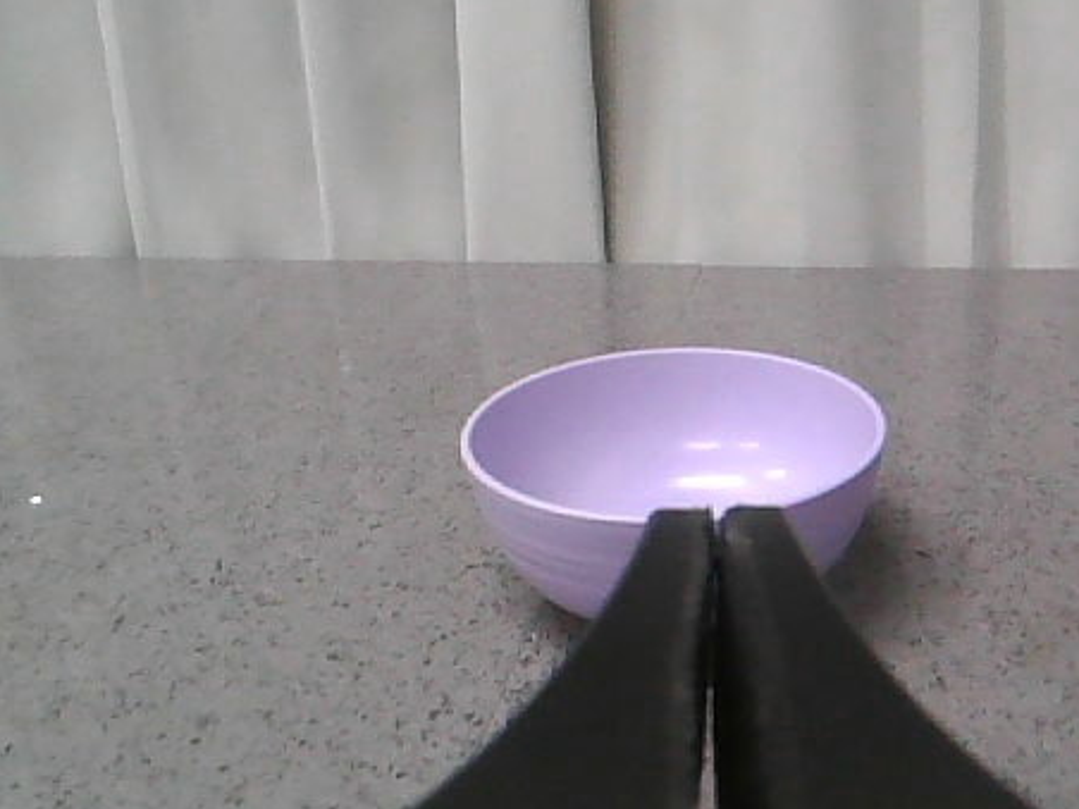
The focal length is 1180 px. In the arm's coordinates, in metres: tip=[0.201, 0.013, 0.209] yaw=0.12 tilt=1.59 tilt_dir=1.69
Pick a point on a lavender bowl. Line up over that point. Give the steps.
Lavender bowl: pixel (595, 442)
Where the gripper would land: below the picture
Gap right in the picture ≈ -0.039 m
Gap up in the picture ≈ 0.274 m
Picture right, in the arm's axes = (cos(yaw), sin(yaw)) = (cos(0.12), sin(0.12)) = (0.993, 0.120)
Picture up, in the arm's axes = (-sin(yaw), cos(yaw)) = (-0.120, 0.993)
Move = gap right × picture right + gap up × picture up = -0.039 × (0.993, 0.120) + 0.274 × (-0.120, 0.993) = (-0.072, 0.267) m
Goal = tip + move = (0.201, 0.013) + (-0.072, 0.267) = (0.129, 0.280) m
Length of the move = √((-0.072)² + 0.267²) = 0.277 m
Lined up before moving (within 0.02 m)? 0.277 ≥ 0.02, so no
